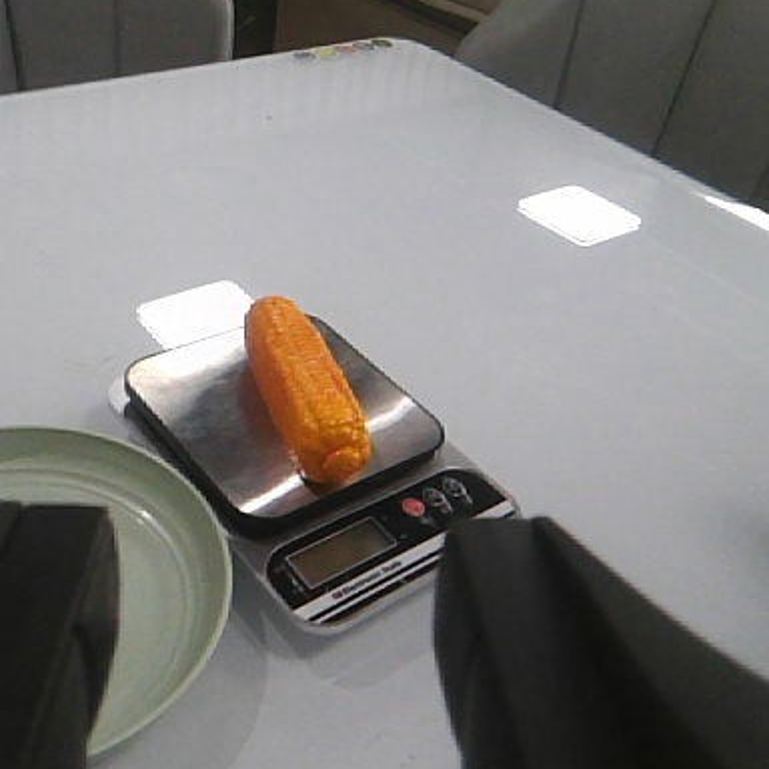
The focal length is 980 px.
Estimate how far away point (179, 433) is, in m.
0.506
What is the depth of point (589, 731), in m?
0.080
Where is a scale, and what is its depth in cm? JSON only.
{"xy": [335, 551], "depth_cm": 47.2}
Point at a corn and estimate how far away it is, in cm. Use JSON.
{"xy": [309, 395], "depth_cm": 48.2}
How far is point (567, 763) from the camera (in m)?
0.077
